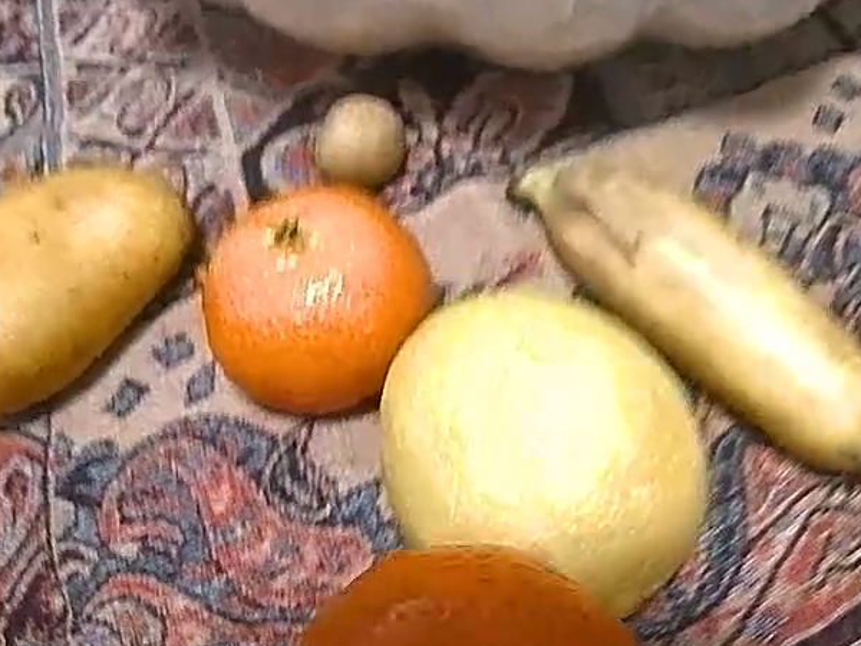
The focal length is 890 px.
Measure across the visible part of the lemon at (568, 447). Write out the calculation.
Physical span ~ 5.6 cm
Edges: (385, 387), (707, 493)
Apparent span = sqrt((707 - 385)**2 + (493 - 387)**2) = 339 px
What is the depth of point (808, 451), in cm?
16.8
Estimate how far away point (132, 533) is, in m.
0.180
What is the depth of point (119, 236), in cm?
18.4
